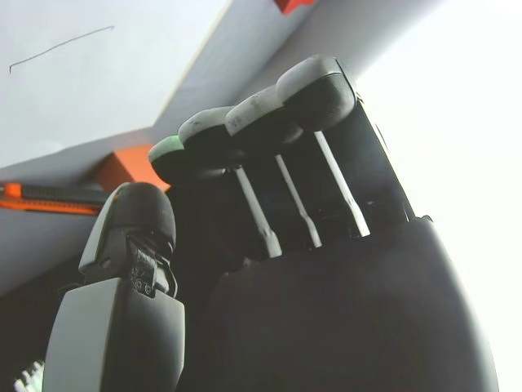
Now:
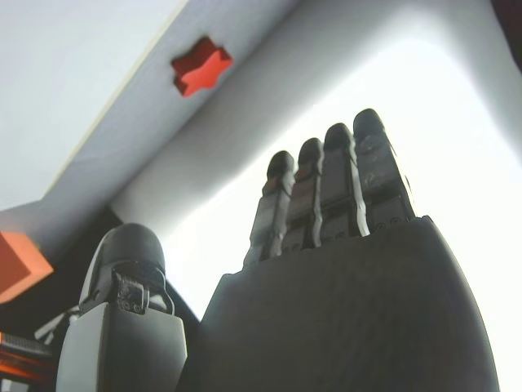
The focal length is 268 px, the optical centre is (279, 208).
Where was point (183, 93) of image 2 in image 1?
[283, 11]
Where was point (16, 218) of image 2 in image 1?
[132, 144]
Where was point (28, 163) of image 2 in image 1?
[147, 84]
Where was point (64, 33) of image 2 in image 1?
out of view
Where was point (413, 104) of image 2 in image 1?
out of view
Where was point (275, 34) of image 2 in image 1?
out of view
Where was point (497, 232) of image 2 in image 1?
out of view
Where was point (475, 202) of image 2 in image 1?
out of view
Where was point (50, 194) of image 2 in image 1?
[159, 123]
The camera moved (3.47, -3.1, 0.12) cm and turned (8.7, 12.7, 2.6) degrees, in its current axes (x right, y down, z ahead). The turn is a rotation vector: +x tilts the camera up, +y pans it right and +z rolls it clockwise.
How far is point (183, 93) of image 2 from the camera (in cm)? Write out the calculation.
Match in image 1: (283, 11)
Lens distortion: small
With the camera's turn undone = (283, 11) rotated by (-8.7, -12.7, -2.6) degrees = (218, 65)
Shift in x = 218 - 183 = 35 px
Pixels from centre = 218 - 279 = -61 px
Depth = (focal length * move right - pixels from centre * move ahead) / shift = (268 * 3.47 - (-61) * 0.12) / 35 = (929.96 - (-7.32)) / 35 = 937.28 / 35 = 26.8 cm
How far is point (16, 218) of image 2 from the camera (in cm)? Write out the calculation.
Match in image 1: (132, 144)
Lens distortion: small
With the camera's turn undone = (132, 144) rotated by (-8.7, -12.7, -2.6) degrees = (45, 188)
Shift in y = 188 - 218 = -30 px
Pixels from centre = 188 - 208 = -20 px
Depth = (focal length * move down - pixels from centre * move ahead) / shift = (268 * (-3.1) - (-20) * 0.12) / (-30) = (-830.8 - (-2.4)) / (-30) = -828.4 / (-30) = 27.6 cm
